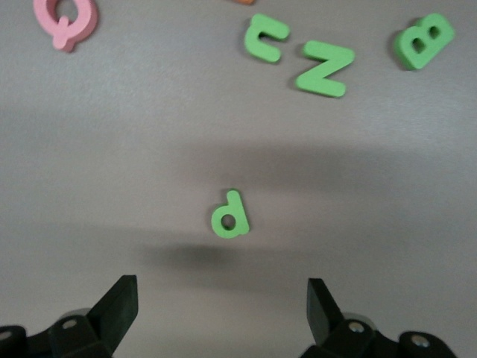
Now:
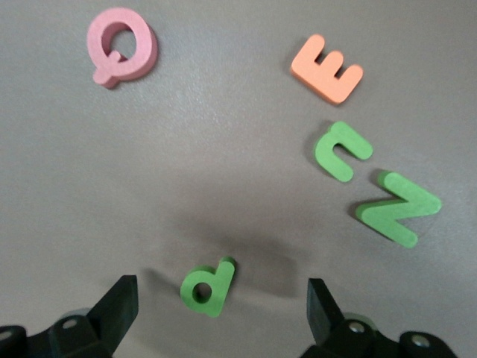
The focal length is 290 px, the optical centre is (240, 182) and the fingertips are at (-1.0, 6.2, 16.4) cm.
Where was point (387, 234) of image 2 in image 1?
[321, 91]
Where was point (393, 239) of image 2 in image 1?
[327, 93]
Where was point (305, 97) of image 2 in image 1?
[224, 6]
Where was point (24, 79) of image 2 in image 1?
out of view
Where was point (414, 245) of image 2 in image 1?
[344, 92]
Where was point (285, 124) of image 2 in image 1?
[216, 34]
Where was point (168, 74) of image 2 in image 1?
[112, 23]
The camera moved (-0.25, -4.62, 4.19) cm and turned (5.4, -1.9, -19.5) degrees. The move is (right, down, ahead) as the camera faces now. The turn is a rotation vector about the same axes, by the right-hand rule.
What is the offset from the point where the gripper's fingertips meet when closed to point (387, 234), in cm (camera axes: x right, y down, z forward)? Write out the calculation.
In image 1: (321, 91)
Lens distortion: small
With the camera's turn undone = (321, 91) rotated by (-5.4, 1.9, 19.5) degrees = (351, 152)
Parallax in y = 152 - 234 = -82 px
Pixels from centre = 152 - 182 = -30 px
Depth = (focal length * move down - pixels from centre * move ahead) / parallax = (290 * (-4.62) - (-30) * 4.19) / (-82) = (-1339.8 - (-125.7)) / (-82) = -1214.1 / (-82) = 14.8 cm
Right of the camera = (x - centre x) * depth / focal length = (387 - 240) * 14.8 / 290 = 7.5 cm
Down from the camera = (y - centre y) * depth / focal length = (234 - 182) * 14.8 / 290 = 2.7 cm
Offset = (right, down, depth) - fingertips = (7.5, 2.7, 14.8) - (-1.0, 6.2, 16.4) = (8.5, -3.5, -1.6) cm
If I closed now, would that point be between the fingertips? no
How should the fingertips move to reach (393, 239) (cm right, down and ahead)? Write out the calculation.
In image 1: (327, 93)
Lens distortion: small
With the camera's turn undone = (327, 93) rotated by (-5.4, 1.9, 19.5) degrees = (356, 156)
Parallax in y = 156 - 239 = -83 px
Pixels from centre = 156 - 182 = -26 px
Depth = (focal length * move down - pixels from centre * move ahead) / parallax = (290 * (-4.62) - (-26) * 4.19) / (-83) = (-1339.8 - (-108.94)) / (-83) = -1230.86 / (-83) = 14.8 cm
Right of the camera = (x - centre x) * depth / focal length = (393 - 240) * 14.8 / 290 = 7.8 cm
Down from the camera = (y - centre y) * depth / focal length = (239 - 182) * 14.8 / 290 = 2.9 cm
Offset = (right, down, depth) - fingertips = (7.8, 2.9, 14.8) - (-1.0, 6.2, 16.4) = (8.8, -3.3, -1.6) cm
If I closed now, would that point be between the fingertips? no
